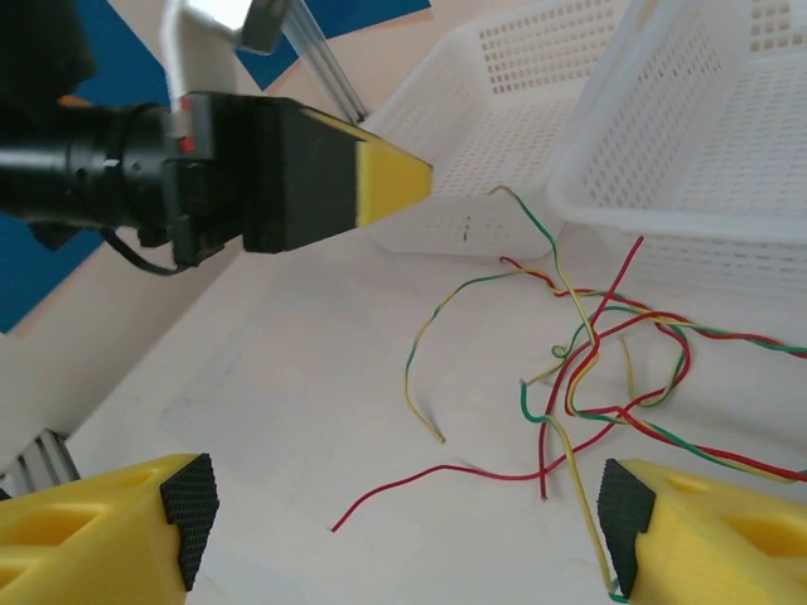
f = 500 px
The distance from the fingertips to the white basket at (685, 154) is 0.438 meters.
